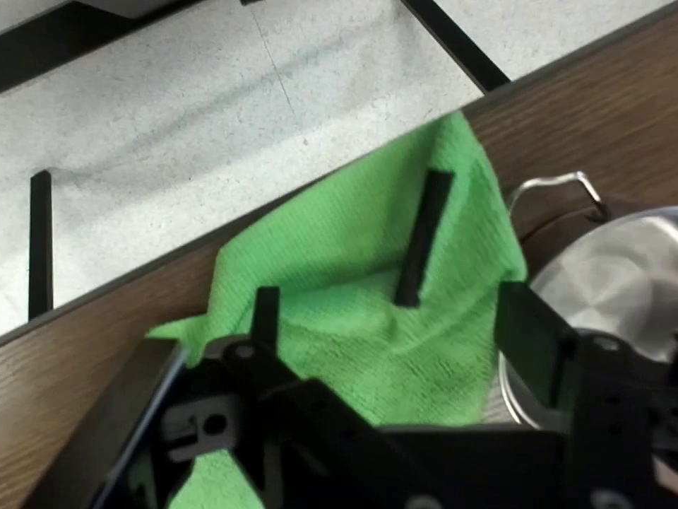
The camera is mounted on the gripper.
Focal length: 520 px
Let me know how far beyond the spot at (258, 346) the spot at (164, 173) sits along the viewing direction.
75.0 centimeters
